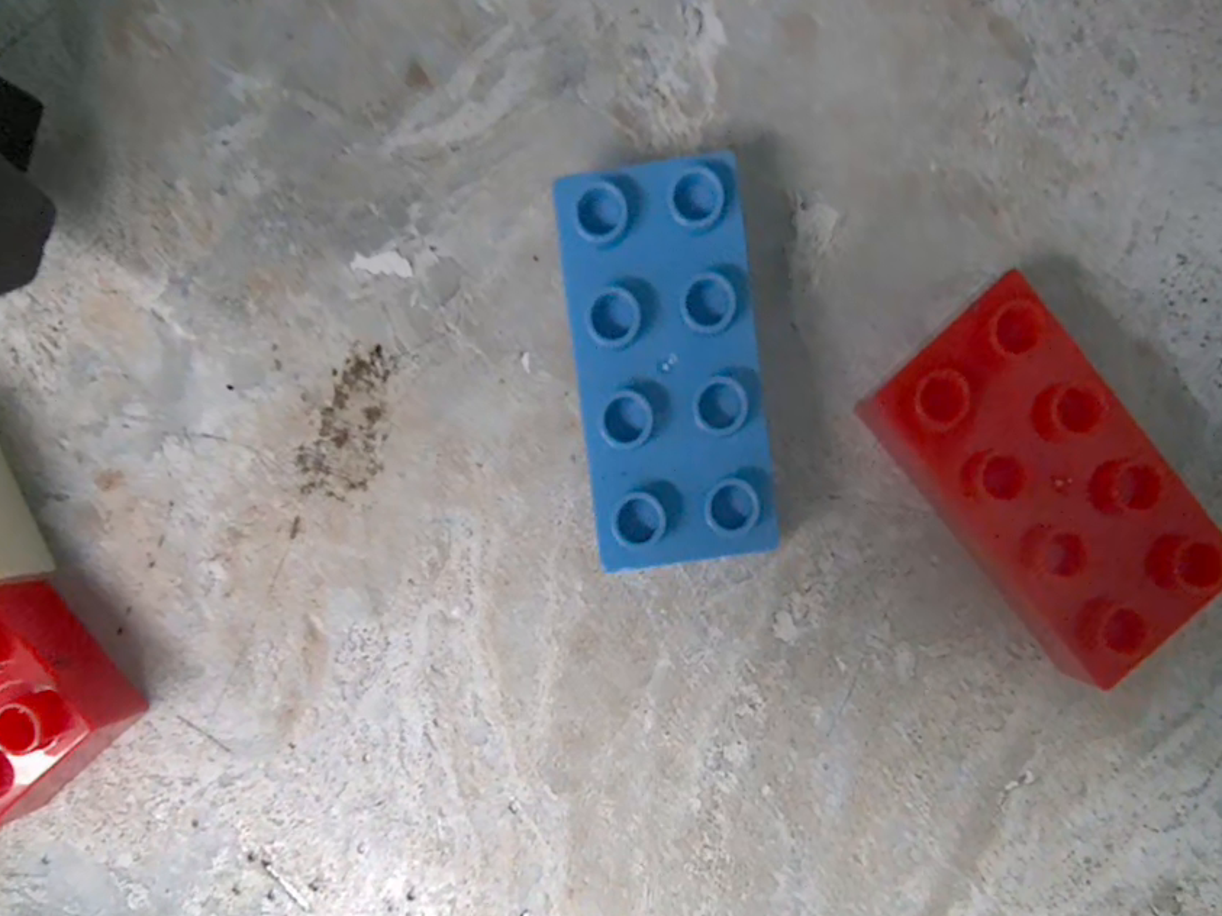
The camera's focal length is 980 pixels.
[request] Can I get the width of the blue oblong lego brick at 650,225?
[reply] 3.1 centimeters.
